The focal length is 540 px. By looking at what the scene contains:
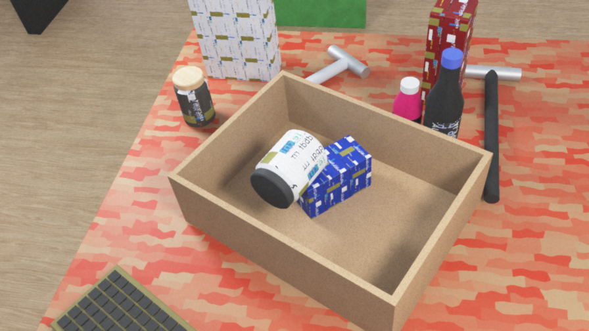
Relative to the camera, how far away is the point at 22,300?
1.599 metres

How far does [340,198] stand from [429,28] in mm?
335

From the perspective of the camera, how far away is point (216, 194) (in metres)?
0.957

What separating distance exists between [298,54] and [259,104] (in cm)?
30.1

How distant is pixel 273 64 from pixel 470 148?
0.469 meters

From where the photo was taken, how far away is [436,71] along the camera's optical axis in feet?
3.262

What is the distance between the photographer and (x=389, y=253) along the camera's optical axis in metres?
0.845

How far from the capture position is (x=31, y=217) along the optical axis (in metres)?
1.811

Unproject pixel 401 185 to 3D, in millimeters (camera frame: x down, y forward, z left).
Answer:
(35, 934, -186)

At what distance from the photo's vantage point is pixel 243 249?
2.789ft

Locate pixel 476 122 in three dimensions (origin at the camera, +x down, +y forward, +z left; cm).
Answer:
(-8.2, 102.2, -34.5)

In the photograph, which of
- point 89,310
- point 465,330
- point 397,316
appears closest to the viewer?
point 397,316

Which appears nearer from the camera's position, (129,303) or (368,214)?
(129,303)

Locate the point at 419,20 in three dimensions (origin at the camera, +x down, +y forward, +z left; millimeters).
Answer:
(-640, 2363, -547)

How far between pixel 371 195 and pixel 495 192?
203mm

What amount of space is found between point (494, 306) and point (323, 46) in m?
0.687

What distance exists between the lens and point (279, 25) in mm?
2421

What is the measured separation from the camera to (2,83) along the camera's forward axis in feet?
7.632

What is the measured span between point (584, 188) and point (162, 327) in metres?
0.714

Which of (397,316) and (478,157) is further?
(478,157)

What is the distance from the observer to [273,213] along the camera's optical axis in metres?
0.919

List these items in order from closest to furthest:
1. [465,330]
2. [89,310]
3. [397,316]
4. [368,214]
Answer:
[397,316], [465,330], [89,310], [368,214]
